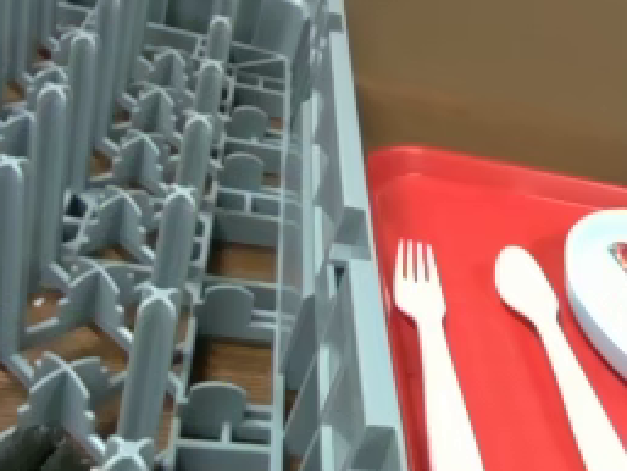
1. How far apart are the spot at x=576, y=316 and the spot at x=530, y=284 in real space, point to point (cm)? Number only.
2.9
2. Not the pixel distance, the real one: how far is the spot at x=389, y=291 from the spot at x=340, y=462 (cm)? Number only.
18.0
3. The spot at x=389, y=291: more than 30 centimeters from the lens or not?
Yes
